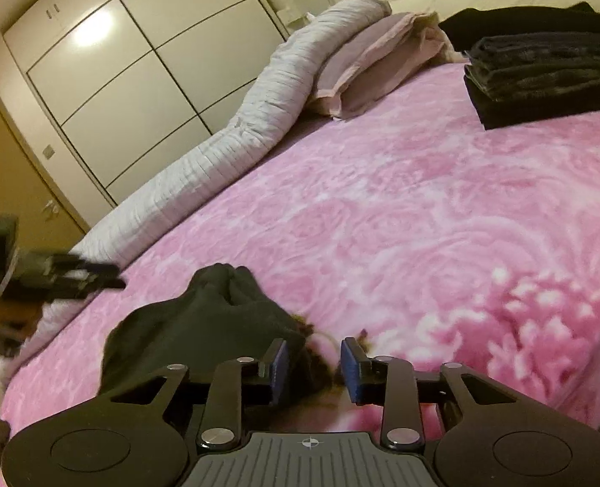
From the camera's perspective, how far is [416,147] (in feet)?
1.321

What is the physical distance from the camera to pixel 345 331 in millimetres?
227

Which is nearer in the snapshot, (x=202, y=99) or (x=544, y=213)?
(x=544, y=213)

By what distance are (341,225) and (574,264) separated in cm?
24.3

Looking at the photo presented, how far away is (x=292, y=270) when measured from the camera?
0.334 metres

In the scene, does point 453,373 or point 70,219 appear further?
point 70,219

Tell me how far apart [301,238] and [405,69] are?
623mm

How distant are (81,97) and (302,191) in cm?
229.6

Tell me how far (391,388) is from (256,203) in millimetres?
503

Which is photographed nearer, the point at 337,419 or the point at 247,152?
the point at 337,419

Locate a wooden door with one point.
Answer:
(10,180)

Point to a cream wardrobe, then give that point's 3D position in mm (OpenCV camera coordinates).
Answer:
(141, 82), at (-1137, -1173, 1843)

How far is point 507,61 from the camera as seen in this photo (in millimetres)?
287

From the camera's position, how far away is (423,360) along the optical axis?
17.3cm

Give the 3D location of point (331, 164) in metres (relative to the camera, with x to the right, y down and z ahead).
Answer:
(0.051, -0.130, 0.507)

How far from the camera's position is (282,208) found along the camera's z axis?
47.5cm

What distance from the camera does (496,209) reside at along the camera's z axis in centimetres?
23.2

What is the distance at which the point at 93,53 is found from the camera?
1.644m

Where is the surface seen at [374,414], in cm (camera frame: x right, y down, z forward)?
(4.3, 10.0, 16.2)
